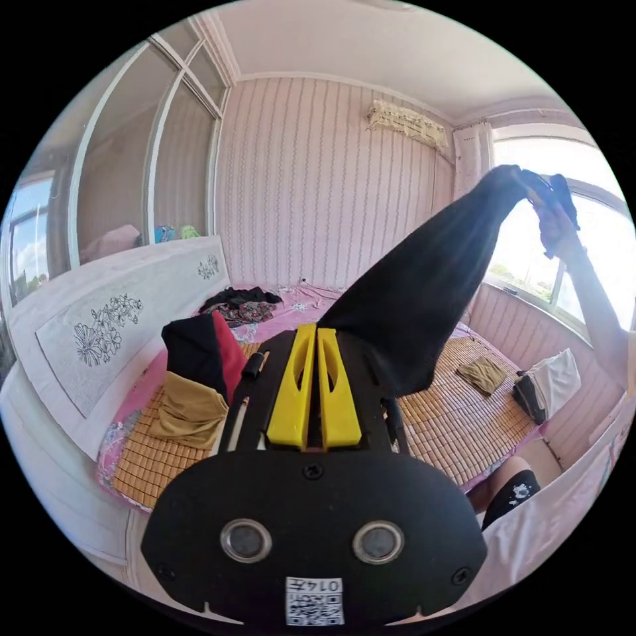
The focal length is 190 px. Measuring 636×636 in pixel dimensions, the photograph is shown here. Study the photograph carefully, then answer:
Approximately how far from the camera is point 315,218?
5.675 feet

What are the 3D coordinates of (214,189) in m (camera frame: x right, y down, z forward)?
(-1.085, -1.378, 1.424)

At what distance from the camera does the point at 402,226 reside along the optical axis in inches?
71.76

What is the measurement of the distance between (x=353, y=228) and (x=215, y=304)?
153.1 cm

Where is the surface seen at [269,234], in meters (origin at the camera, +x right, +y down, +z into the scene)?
(-0.531, -0.922, 1.750)

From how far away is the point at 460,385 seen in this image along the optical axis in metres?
0.706

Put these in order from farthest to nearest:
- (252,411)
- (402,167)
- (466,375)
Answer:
(402,167), (466,375), (252,411)

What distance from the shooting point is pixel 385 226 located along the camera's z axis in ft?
5.968

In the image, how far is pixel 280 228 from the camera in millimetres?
1734

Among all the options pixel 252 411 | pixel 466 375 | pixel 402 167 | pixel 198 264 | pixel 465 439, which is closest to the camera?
pixel 252 411

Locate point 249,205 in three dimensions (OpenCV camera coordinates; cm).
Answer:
(-72.5, -120.4, 158.5)

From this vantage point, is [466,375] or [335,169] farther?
[335,169]

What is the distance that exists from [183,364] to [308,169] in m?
1.981

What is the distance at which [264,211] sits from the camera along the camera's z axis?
1632mm

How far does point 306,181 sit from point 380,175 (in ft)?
2.623

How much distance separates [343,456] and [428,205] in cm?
254.2

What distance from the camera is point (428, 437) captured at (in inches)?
19.51

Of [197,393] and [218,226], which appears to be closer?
[197,393]

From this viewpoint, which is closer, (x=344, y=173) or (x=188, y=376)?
(x=188, y=376)

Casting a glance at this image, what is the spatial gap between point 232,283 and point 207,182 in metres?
1.146

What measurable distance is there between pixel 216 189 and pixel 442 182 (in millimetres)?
2580

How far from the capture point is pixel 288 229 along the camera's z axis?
5.740 ft

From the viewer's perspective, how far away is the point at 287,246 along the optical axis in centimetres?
183.0
